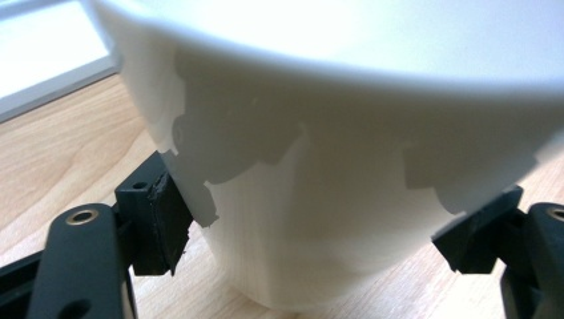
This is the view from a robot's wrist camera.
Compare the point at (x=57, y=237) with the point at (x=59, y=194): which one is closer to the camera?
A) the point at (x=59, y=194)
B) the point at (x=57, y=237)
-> B
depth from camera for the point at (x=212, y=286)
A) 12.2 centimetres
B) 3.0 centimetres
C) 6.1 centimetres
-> A
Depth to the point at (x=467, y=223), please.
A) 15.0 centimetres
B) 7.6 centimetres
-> B
